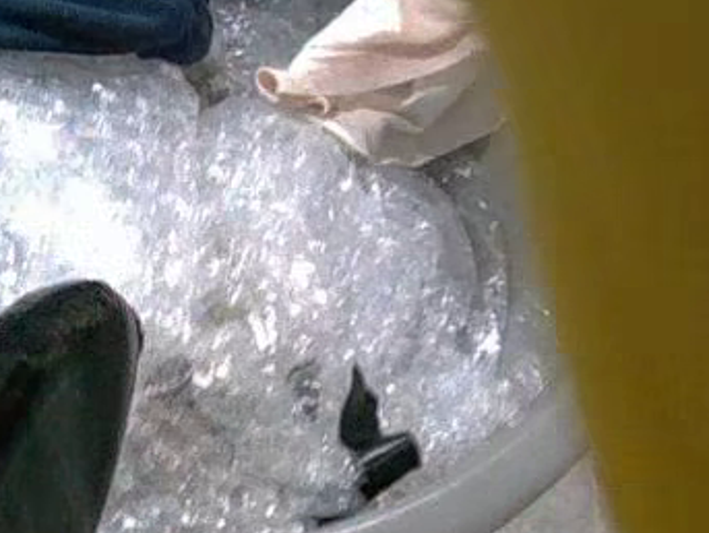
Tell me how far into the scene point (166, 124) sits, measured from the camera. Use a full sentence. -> The range from the camera to point (166, 124) is 0.205m.
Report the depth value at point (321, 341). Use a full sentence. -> The photo places point (321, 341) at a depth of 0.220m.
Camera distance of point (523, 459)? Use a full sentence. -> The estimated depth of point (523, 459) from the camera is 0.192m.
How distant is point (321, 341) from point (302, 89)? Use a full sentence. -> A straight line from point (302, 89) to point (321, 341) would be 0.120m long.
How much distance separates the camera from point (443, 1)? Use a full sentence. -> Point (443, 1) sits 0.284m from the camera.
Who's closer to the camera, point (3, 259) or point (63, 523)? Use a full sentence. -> Comparing how far point (3, 259) and point (63, 523) are from the camera, the nearer is point (63, 523).
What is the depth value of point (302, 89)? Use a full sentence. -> Point (302, 89) sits 0.306m from the camera.
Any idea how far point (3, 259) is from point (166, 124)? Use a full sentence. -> Point (3, 259) and point (166, 124) are 0.056m apart.
